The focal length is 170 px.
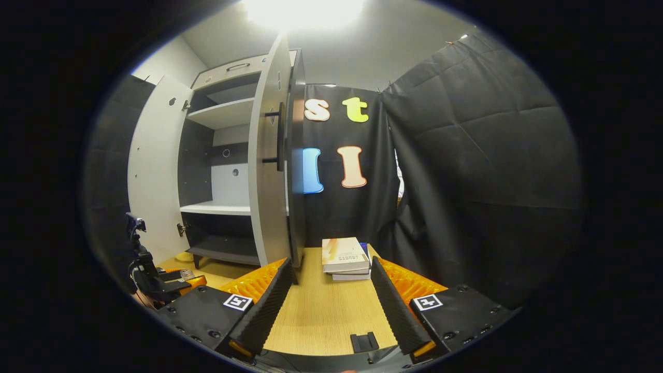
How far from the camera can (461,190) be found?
561 millimetres

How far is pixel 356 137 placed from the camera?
1107 millimetres

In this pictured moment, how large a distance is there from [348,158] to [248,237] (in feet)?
2.718

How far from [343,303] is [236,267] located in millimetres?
517

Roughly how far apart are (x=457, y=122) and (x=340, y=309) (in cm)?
94.3

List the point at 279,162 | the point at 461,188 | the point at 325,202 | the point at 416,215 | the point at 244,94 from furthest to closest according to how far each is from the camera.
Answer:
the point at 325,202 > the point at 416,215 > the point at 244,94 > the point at 461,188 > the point at 279,162

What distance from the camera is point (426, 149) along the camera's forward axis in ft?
2.484

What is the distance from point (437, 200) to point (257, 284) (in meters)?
0.883

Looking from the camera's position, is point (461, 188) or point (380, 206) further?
point (380, 206)

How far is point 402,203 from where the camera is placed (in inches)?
43.06

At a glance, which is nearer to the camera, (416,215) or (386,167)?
(416,215)

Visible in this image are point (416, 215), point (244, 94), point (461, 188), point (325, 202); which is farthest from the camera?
point (325, 202)

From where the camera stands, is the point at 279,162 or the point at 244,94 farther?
the point at 244,94

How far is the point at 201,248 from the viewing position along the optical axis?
20.61 inches

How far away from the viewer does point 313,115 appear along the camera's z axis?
41.63 inches

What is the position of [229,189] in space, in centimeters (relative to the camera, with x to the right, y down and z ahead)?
(-55.5, -0.1, 75.7)

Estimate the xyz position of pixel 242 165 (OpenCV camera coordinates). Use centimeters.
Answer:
(-47.1, -14.7, 75.3)

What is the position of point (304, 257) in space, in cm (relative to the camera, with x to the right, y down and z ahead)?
(-14.5, 39.4, 76.7)

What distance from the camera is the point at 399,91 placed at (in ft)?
2.989

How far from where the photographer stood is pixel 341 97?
1.121 meters

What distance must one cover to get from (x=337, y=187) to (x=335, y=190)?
0.027 m

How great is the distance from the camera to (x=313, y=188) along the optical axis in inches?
36.26

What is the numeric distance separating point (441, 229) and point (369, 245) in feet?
1.493
